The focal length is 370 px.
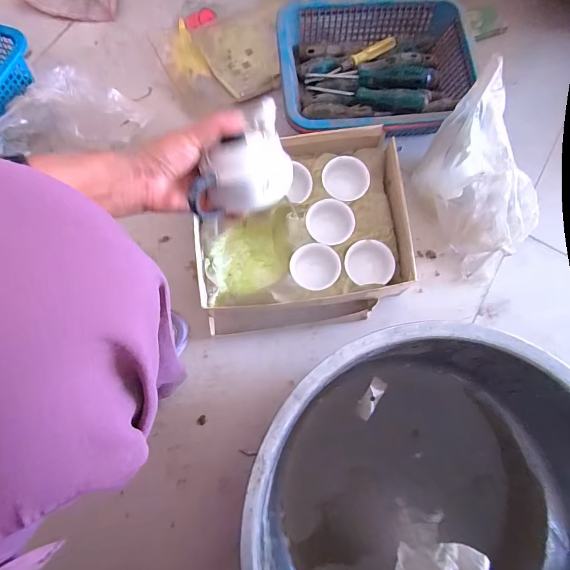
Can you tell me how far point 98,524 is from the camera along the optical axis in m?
0.442

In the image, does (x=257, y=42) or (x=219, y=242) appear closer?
(x=219, y=242)

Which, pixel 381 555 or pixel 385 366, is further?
pixel 381 555

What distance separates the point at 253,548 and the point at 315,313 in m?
0.265

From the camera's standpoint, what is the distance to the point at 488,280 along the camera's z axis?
0.547 m

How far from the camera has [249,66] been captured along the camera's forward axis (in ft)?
1.962

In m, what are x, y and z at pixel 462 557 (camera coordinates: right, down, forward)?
(0.146, 0.224, 0.302)

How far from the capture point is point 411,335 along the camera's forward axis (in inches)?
14.71

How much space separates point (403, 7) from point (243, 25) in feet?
0.852

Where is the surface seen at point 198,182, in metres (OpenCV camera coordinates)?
(-0.080, -0.094, 0.341)

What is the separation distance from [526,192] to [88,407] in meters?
0.562

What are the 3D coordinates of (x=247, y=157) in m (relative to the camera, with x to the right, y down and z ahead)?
(-0.036, -0.122, 0.354)

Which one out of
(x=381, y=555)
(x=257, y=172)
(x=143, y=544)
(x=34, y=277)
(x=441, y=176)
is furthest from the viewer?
(x=381, y=555)

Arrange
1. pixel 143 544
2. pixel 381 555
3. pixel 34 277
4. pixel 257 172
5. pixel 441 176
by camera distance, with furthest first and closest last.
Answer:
pixel 381 555, pixel 441 176, pixel 143 544, pixel 257 172, pixel 34 277

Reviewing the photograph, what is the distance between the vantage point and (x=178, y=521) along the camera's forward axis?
453mm

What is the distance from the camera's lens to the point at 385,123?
51.2 centimetres

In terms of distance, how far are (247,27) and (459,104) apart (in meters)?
0.376

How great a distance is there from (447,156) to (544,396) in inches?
12.51

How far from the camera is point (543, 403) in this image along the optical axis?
1.341 ft

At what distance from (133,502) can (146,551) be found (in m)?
0.057

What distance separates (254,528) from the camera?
33.2 centimetres

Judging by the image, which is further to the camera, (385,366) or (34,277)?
(385,366)

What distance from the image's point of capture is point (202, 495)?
1.509 feet
